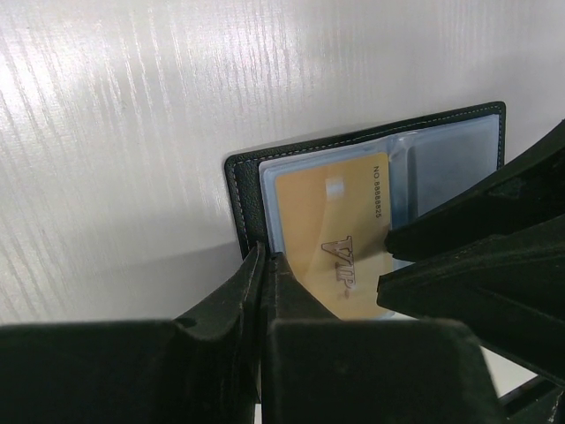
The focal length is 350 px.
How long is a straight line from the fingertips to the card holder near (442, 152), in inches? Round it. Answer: 4
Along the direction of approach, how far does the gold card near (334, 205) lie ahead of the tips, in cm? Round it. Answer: 2
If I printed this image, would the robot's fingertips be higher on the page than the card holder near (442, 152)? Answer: no
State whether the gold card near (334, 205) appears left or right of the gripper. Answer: right
